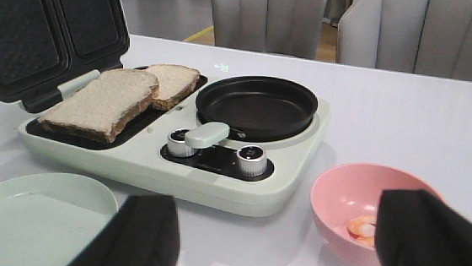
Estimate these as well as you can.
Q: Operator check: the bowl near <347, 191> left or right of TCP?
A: Right.
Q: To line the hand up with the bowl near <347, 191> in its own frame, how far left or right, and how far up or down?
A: Right: 8.1 cm, down: 16.9 cm.
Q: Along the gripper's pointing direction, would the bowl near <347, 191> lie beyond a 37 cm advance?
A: No.
